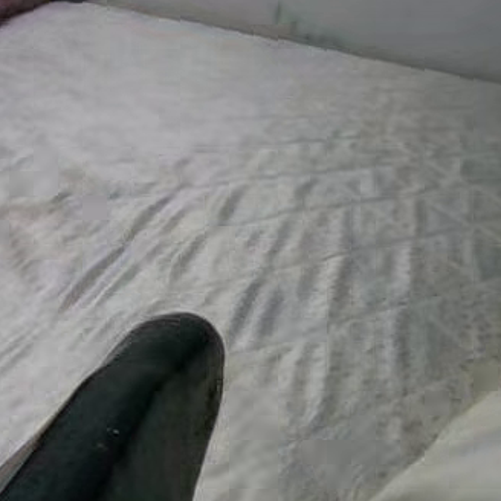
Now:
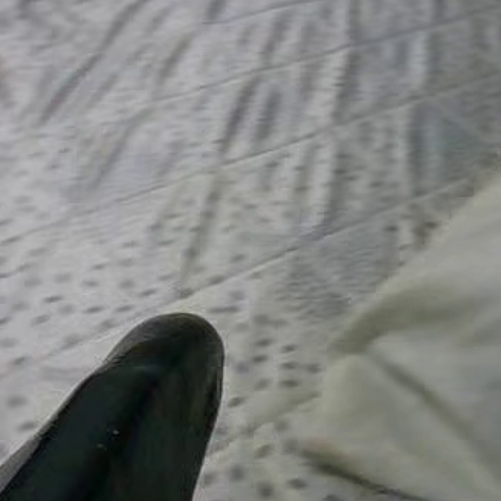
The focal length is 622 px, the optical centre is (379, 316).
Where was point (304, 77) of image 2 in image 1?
[303, 279]
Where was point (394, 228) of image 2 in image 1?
[385, 424]
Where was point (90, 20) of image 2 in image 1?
[116, 217]
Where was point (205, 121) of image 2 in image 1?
[214, 314]
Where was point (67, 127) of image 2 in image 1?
[88, 313]
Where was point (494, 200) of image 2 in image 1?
[486, 415]
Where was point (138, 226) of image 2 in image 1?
hidden
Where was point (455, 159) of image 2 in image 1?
[438, 361]
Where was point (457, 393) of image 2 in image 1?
out of view
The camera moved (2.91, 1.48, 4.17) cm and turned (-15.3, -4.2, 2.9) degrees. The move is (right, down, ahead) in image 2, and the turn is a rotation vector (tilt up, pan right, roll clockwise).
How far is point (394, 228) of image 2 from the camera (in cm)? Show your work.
Match in image 1: (385, 424)
Lens distortion: small
With the camera's turn undone = (385, 424) rotated by (15.3, 4.2, -2.9) degrees = (432, 255)
Disparity in x = 432 − 394 = 38 px
Pixels from centre = 432 − 379 = 53 px
Depth = (focal length × move right − pixels from centre × move ahead) / disparity = (622 × 2.91 − 53 × 4.17) / 38 = (1810.02 − 221.01) / 38 = 1589.01 / 38 = 41.8 cm
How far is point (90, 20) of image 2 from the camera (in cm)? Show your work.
Match in image 1: (116, 217)
Lens distortion: small
With the camera's turn undone = (116, 217) rotated by (15.3, 4.2, -2.9) degrees = (141, 54)
Disparity in x = 141 − 90 = 51 px
Pixels from centre = 141 − 379 = -238 px
Depth = (focal length × move right − pixels from centre × move ahead) / disparity = (622 × 2.91 − (-238) × 4.17) / 51 = (1810.02 − (-992.46)) / 51 = 2802.48 / 51 = 55.0 cm
